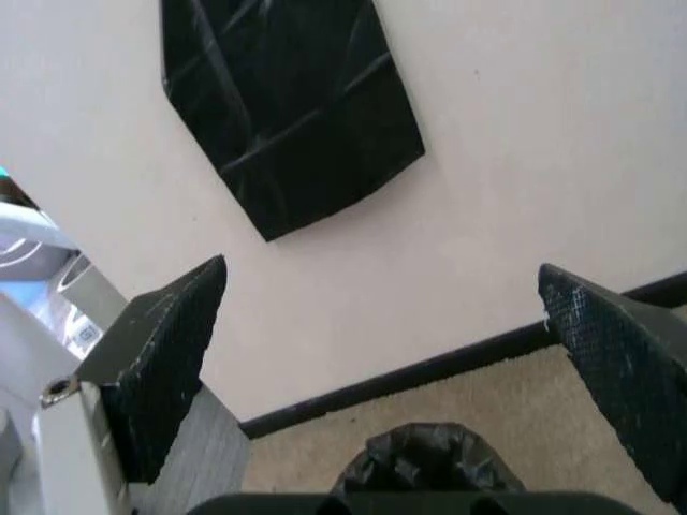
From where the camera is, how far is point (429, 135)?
50.4 cm

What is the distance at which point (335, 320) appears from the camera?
0.73 metres

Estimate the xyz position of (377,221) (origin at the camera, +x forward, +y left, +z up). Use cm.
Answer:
(59.3, -6.9, 4.7)

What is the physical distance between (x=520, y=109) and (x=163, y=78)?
1.654 ft

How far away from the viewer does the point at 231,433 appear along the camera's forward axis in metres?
1.06

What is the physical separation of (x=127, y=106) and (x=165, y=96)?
0.07 meters

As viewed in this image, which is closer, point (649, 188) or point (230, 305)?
point (649, 188)

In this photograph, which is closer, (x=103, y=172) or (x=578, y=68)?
(x=578, y=68)

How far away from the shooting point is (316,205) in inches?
21.69

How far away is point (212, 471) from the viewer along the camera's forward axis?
101.5 centimetres

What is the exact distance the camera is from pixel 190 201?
62.5 centimetres

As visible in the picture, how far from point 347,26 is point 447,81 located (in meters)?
0.14

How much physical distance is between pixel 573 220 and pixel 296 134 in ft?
1.45

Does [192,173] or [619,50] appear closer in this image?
[619,50]

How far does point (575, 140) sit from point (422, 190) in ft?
0.71

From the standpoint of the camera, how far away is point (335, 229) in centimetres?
61.4

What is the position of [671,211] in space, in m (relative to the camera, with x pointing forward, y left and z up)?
(0.512, -0.505, 0.052)

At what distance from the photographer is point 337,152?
1.632ft

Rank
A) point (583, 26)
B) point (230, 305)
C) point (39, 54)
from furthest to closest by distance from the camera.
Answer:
point (230, 305) → point (39, 54) → point (583, 26)

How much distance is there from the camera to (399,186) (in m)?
0.55

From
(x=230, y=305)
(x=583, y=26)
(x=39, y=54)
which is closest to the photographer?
(x=583, y=26)

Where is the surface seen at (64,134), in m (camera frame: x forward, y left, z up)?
(0.591, 0.464, 0.158)

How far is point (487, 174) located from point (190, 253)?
1.817 feet
